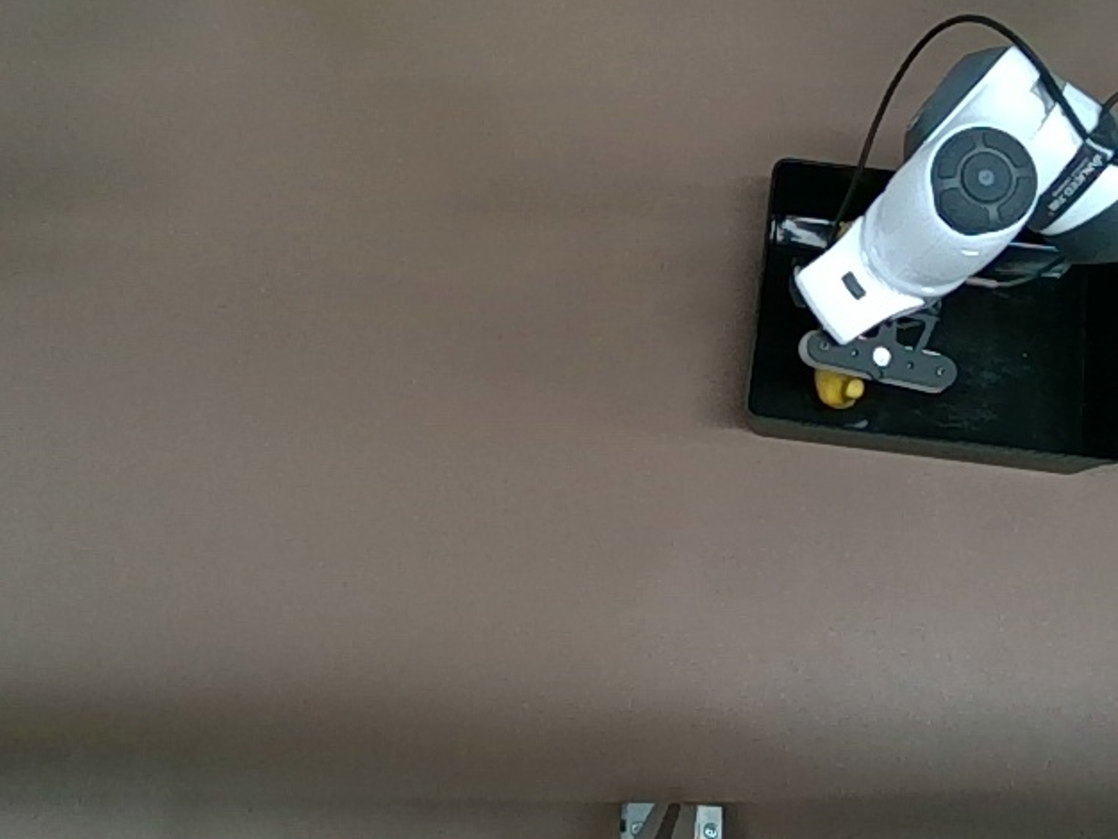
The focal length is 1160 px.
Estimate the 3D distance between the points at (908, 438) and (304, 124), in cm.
67.3
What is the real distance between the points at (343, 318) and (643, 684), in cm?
44.0
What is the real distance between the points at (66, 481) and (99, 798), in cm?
27.6
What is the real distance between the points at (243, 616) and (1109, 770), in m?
0.754
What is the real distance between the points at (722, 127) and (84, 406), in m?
0.659
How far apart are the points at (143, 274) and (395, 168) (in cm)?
25.9
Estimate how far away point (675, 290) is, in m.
1.119
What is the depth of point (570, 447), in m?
1.068
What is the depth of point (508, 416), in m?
1.077
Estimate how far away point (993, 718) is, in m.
0.994
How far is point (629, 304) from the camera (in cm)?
111.5
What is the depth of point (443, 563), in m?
1.035
